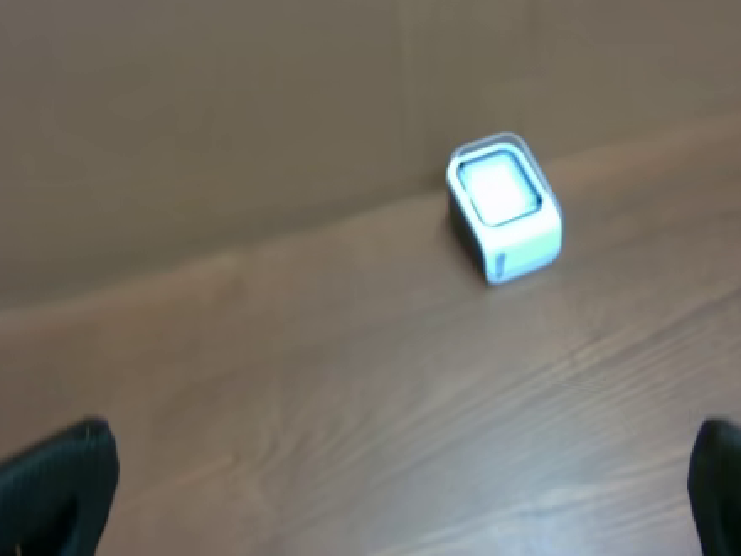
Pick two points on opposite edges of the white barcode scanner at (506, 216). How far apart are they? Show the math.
True span ~ 15.1 cm
Edges: (470, 144), (534, 270)
Span in pixels = sqrt((534 - 470)**2 + (270 - 144)**2) = 141 px
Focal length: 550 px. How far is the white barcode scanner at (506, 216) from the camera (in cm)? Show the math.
Depth = focal length * true span / span in pixels = 550 * 15.1 / 141 = 58.9 cm
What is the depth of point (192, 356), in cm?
56.6
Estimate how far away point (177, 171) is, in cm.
59.0
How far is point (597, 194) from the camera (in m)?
0.66
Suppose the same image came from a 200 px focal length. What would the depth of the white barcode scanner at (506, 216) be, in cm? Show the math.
Depth = focal length * true span / span in pixels = 200 * 15.1 / 141 = 21.4 cm
